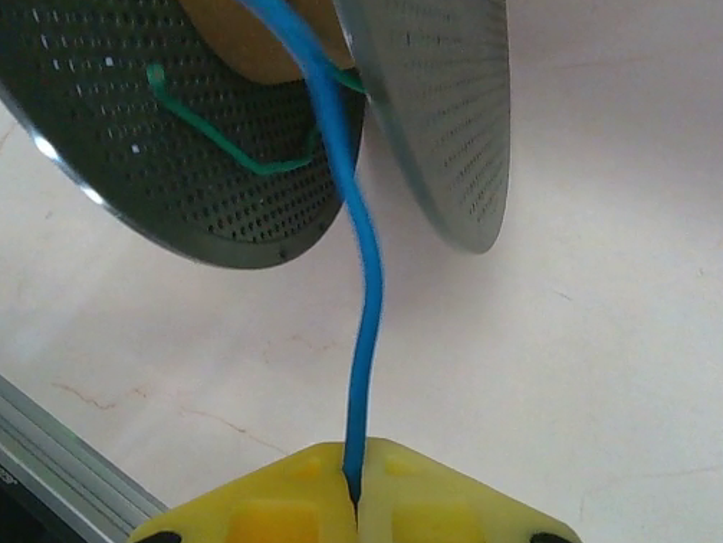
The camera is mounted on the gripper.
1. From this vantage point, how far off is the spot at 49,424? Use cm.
30.6 centimeters.
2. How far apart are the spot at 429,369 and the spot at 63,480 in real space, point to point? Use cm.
21.3 centimeters.
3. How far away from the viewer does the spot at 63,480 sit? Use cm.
29.9 centimeters.
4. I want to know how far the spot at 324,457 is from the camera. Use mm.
84 millimeters.
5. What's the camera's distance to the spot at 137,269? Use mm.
292 millimeters.
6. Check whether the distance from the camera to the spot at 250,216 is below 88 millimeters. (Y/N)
N.
